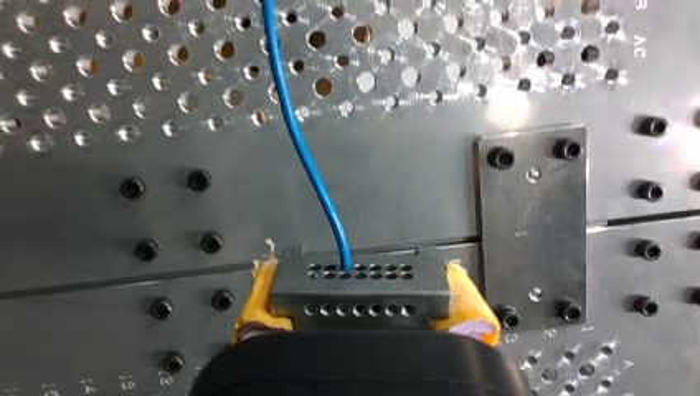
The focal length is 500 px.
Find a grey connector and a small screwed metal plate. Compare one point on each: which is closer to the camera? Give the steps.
Grey connector: pixel (362, 289), depth ≈ 10.9 cm
Small screwed metal plate: pixel (532, 223), depth ≈ 23.9 cm
Comparison: 10.9 < 23.9
Closer to the camera: grey connector
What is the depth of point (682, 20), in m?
0.22
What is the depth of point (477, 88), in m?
0.23
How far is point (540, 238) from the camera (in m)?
0.24
